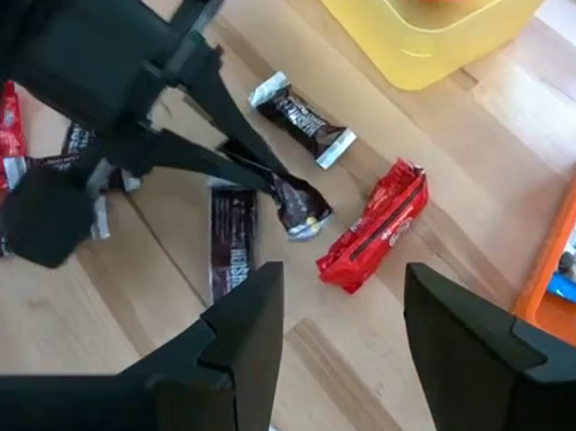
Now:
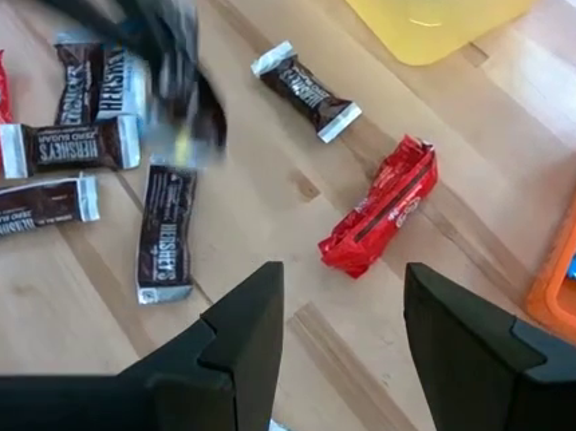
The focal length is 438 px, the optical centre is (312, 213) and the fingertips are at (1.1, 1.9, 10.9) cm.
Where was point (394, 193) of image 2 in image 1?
[387, 214]
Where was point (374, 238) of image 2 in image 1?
[368, 256]
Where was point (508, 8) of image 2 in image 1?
[495, 39]
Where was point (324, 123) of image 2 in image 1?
[322, 150]
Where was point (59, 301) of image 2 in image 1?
[71, 315]
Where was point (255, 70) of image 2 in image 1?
[251, 101]
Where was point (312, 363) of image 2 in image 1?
[309, 373]
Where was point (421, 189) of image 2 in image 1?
[412, 210]
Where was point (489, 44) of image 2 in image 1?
[479, 69]
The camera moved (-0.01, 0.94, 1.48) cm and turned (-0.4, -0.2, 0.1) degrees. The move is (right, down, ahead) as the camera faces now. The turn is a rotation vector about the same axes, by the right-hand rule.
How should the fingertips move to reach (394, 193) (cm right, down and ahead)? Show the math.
Same point in image 1: (387, 214)
Lens distortion: small
Without the rotation = (387, 214) rotated by (0.4, 0.2, -0.1) degrees = (389, 211)
Shift in y = 211 - 193 = 18 px
Pixels from centre = 211 - 213 = -2 px
Depth = (focal length × move down - pixels from centre × move ahead) / shift = (438 × 0.94 - (-2) × 1.48) / 18 = (411.72 - (-2.96)) / 18 = 414.68 / 18 = 23.0 cm
Right of the camera = (x - centre x) × depth / focal length = (394 - 312) × 23.0 / 438 = 4.3 cm
Down from the camera = (y - centre y) × depth / focal length = (193 - 213) × 23.0 / 438 = -1.1 cm
Offset = (right, down, depth) - fingertips = (4.3, -1.1, 23.0) - (1.1, 1.9, 10.9) = (3.2, -3.0, 12.1) cm
Between the fingers? no
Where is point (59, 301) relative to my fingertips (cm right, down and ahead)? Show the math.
Same point in image 1: (71, 315)
Lens distortion: small
Without the rotation = (71, 315) rotated by (0.4, 0.2, -0.1) degrees = (74, 312)
Shift in x = 74 - 59 = 15 px
Pixels from centre = 74 - 312 = -238 px
Depth = (focal length × move right - pixels from centre × move ahead) / shift = (438 × (-0.01) - (-238) × 1.48) / 15 = (-4.38 - (-352.24)) / 15 = 347.86 / 15 = 23.2 cm
Right of the camera ≈ -13.5 cm
Down from the camera ≈ 4.8 cm
Offset = (right, down, depth) - fingertips = (-13.5, 4.8, 23.2) - (1.1, 1.9, 10.9) = (-14.6, 2.9, 12.3) cm
Between the fingers? no
